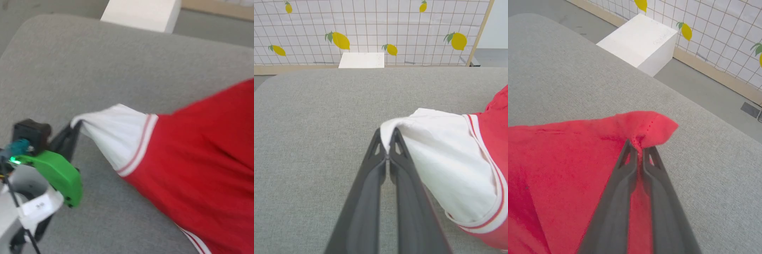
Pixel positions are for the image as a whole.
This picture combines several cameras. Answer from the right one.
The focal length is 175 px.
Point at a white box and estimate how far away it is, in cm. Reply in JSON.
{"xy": [640, 42], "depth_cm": 74.1}
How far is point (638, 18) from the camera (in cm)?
82.4
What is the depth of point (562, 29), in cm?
45.0
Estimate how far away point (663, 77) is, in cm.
84.9
